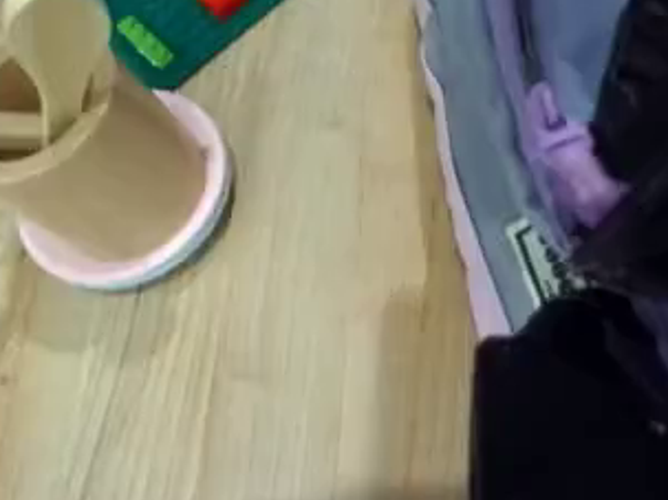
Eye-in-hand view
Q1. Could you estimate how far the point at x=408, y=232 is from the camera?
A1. Estimated at 28.6 cm.

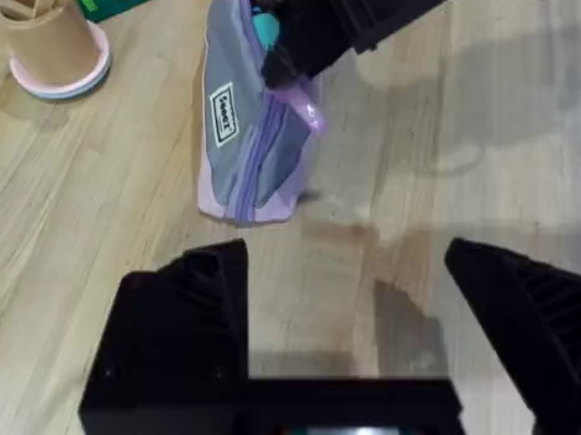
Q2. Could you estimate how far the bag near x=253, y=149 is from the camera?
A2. Estimated at 26.5 cm.

